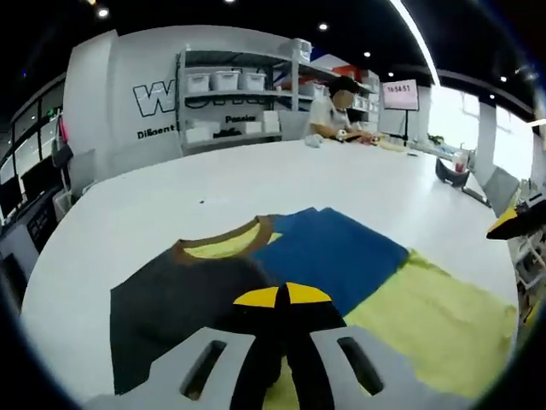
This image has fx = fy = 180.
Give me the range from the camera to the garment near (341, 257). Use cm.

Close to 18.6 cm.

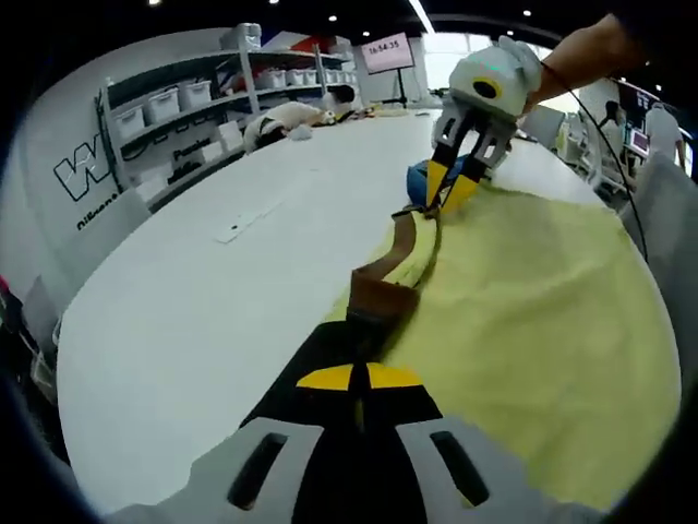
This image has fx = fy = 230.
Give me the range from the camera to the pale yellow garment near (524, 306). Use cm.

Close to 12.6 cm.

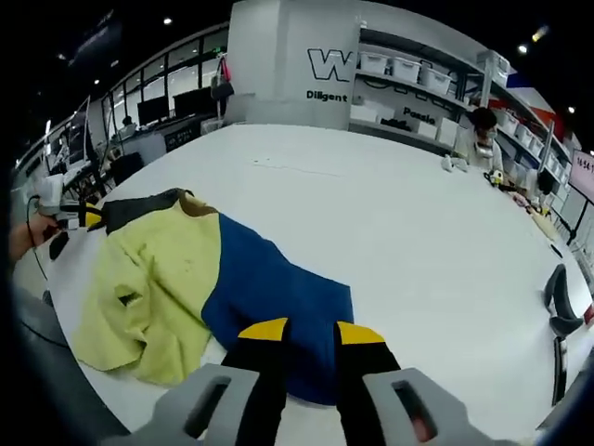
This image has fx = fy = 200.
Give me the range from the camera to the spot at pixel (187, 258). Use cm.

Close to 22.2 cm.

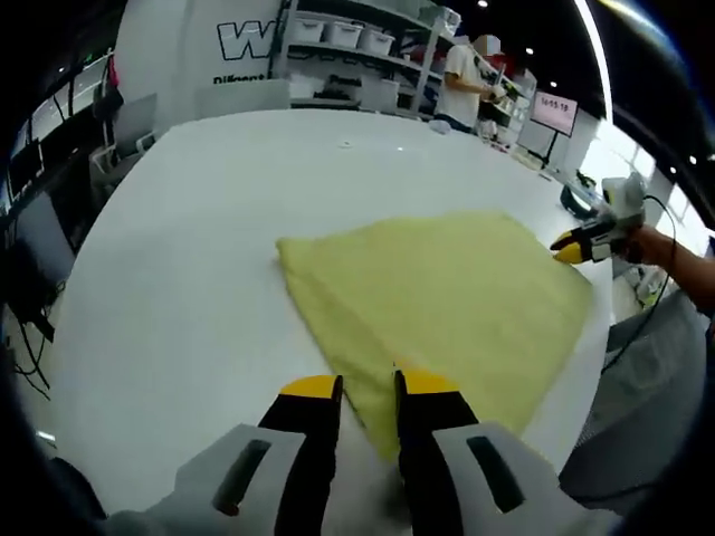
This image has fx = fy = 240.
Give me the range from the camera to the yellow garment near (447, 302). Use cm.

Close to 18.0 cm.

